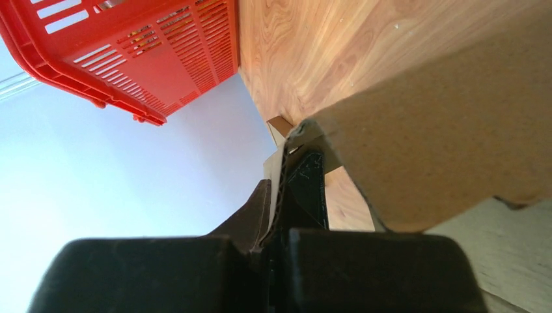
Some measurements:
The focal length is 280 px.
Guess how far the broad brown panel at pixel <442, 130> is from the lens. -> Estimated at 2.8 inches.
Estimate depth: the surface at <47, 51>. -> Estimated at 10.6 inches.
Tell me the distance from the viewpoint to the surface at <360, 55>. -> Roughly 6.7 inches.
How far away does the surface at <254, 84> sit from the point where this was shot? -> Around 24.0 inches.
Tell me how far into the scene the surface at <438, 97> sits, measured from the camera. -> That's 2.9 inches.
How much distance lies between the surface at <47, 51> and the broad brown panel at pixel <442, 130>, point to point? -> ~13.5 inches
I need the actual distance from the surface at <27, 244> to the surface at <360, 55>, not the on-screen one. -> Best guess: 37.4 inches.
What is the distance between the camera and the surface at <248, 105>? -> I'd estimate 31.5 inches.
